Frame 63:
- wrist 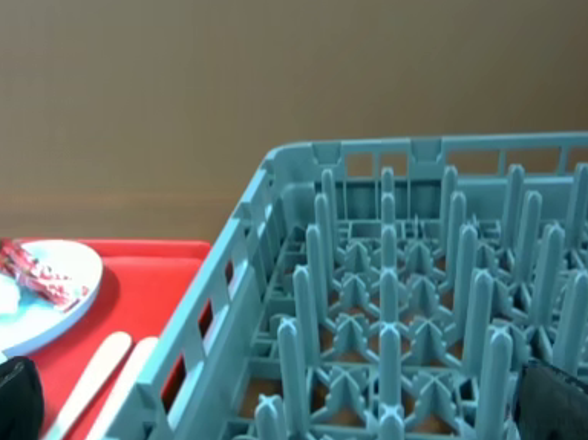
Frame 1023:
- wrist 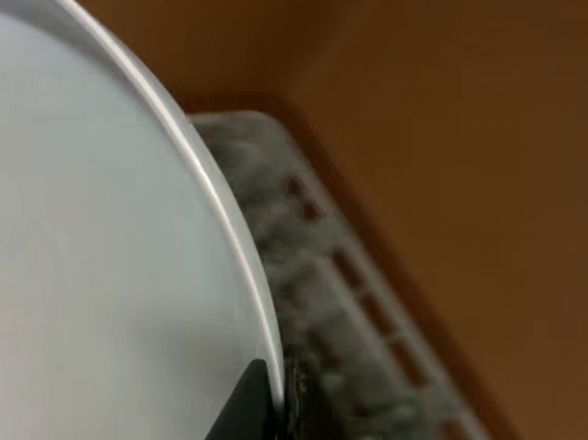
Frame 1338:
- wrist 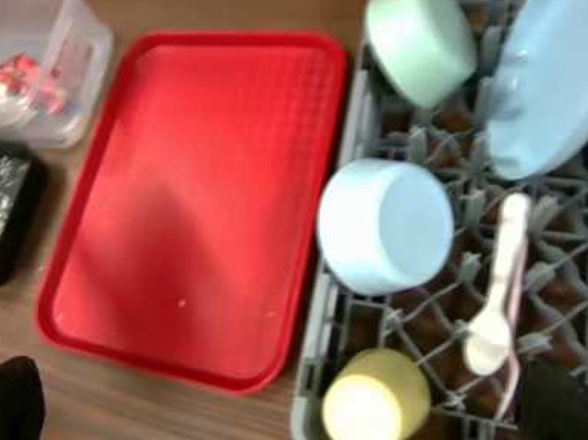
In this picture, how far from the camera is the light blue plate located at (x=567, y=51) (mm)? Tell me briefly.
403 millimetres.
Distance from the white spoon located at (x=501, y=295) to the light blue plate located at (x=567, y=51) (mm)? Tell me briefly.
It's about 207 millimetres.
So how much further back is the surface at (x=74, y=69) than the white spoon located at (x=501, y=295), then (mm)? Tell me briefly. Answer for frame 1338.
That's about 169 millimetres.
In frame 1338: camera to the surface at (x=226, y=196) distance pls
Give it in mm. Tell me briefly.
Estimated at 551 millimetres.
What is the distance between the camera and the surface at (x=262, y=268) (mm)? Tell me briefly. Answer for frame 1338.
Approximately 514 millimetres.
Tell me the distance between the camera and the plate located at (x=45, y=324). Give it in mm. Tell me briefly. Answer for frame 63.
419 millimetres.
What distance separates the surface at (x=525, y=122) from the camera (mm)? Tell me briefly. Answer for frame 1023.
Maybe 547 millimetres.
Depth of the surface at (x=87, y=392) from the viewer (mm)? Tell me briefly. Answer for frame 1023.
I'd say 131 millimetres.
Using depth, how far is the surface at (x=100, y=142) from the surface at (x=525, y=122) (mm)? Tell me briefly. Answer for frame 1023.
Straight line: 538 millimetres.
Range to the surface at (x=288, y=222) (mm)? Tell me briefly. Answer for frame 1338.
It's roughly 523 millimetres from the lens.
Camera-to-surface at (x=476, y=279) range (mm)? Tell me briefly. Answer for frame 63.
The surface at (x=476, y=279) sits about 288 millimetres away.
